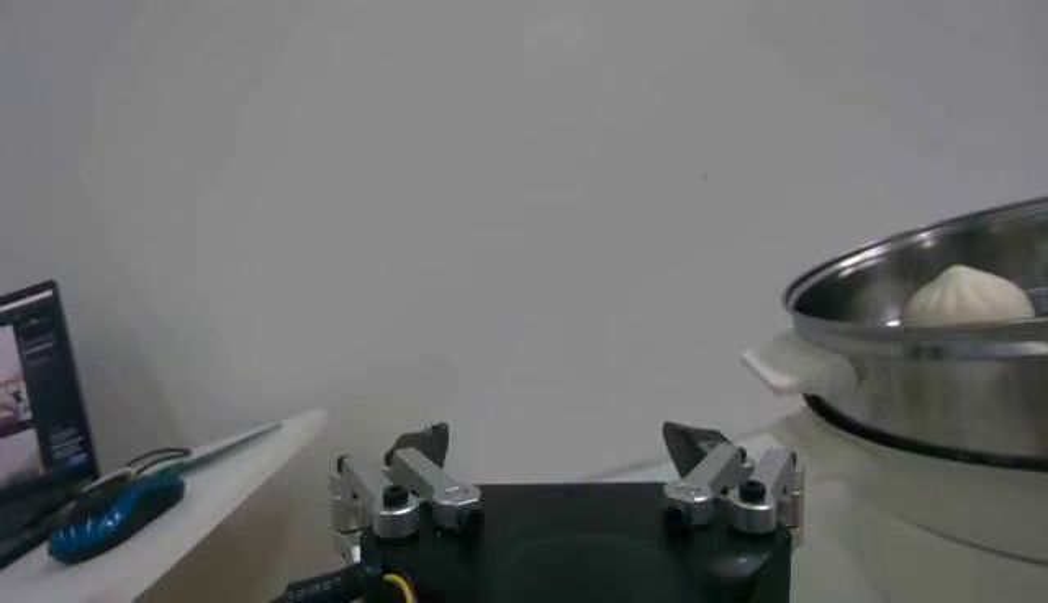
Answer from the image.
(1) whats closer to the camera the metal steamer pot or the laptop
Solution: metal steamer pot
